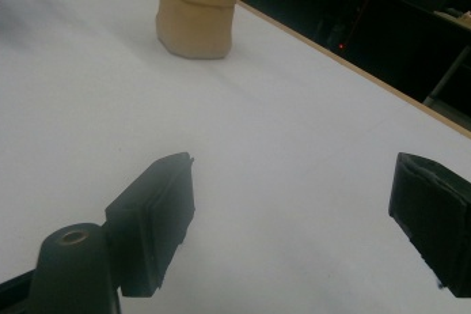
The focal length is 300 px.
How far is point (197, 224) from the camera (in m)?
0.164
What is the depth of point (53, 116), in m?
0.194
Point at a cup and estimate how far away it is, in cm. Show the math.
Location: (193, 27)
Endpoints: (156, 29), (231, 29)
Apparent size = 231 - 156 = 75 px
True size ≈ 7.9 cm
Depth = focal length * true size / apparent size = 300 * 7.9 / 75 = 31.6 cm
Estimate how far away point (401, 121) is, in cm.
36.4
